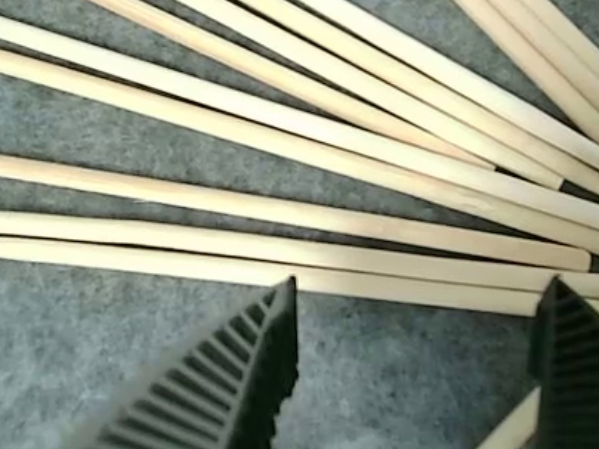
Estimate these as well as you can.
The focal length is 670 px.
At what distance from the camera does point (70,133) appear?
(1) 12 inches
(2) 7 inches

2

Determine whether point (478,3) is positioned farther from the camera than point (250,313).
(1) Yes
(2) No

1

Does point (377,101) appear closer to the camera than point (272,352) in this picture?
(1) Yes
(2) No

2

Measure the straight-line distance from point (37,180) to point (272,352).
(1) 7 inches
(2) 2 inches
(3) 1 inch
(4) 4 inches

4

